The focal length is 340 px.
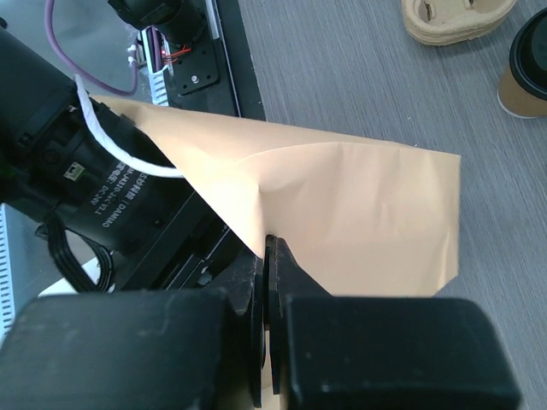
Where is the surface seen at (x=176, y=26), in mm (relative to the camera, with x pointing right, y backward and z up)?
(-135, -455, 245)

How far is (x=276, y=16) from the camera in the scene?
18.48 inches

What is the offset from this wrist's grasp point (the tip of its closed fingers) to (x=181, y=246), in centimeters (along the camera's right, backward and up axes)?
(-4.3, -1.4, -0.2)

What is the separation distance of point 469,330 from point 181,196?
0.490 feet

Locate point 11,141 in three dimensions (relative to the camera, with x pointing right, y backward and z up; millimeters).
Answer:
(-100, -126, 24)

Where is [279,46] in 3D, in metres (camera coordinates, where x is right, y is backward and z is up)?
(0.006, -0.464, 0.220)

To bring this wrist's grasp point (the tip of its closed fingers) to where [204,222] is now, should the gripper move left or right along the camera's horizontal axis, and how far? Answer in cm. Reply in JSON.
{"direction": "left", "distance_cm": 3.3}

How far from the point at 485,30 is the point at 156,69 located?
1.451 ft

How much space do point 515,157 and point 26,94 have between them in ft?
1.428

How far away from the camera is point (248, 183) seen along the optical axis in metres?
0.141

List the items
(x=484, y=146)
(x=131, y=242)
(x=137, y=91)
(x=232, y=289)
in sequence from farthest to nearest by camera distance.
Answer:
(x=137, y=91) > (x=484, y=146) > (x=131, y=242) > (x=232, y=289)

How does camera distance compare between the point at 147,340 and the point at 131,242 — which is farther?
the point at 131,242

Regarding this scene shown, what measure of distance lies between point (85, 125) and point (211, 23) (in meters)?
0.431

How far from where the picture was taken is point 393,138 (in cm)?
40.8

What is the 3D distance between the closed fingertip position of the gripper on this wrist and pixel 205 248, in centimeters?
3.8

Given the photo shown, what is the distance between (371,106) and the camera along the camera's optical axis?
419 millimetres

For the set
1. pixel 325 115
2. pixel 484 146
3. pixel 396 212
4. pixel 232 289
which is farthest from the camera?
pixel 325 115

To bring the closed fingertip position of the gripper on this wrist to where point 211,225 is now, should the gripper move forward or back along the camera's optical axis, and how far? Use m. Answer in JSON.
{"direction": "forward", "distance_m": 0.023}

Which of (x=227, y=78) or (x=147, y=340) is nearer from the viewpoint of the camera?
(x=147, y=340)

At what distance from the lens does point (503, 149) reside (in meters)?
0.371

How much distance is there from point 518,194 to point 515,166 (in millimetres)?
31

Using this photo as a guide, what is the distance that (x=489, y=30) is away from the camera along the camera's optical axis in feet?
1.129

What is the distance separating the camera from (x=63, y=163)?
0.447 ft

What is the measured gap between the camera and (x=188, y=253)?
169mm

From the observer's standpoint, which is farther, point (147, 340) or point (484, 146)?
point (484, 146)

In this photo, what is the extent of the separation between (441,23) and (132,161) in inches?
15.43

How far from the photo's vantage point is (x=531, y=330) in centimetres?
35.0
